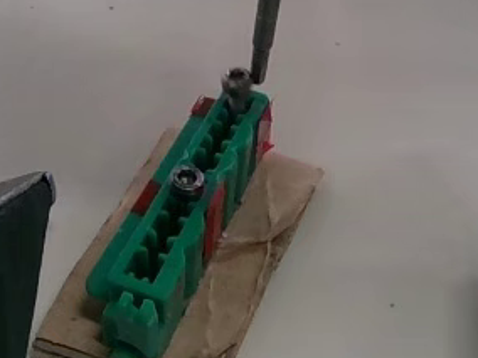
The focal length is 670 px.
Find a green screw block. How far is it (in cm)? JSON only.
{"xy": [147, 276], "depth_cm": 9.4}
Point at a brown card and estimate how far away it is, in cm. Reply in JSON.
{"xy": [214, 326], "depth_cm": 9.8}
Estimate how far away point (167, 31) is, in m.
0.16
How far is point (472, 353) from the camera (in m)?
0.10
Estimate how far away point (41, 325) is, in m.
0.10
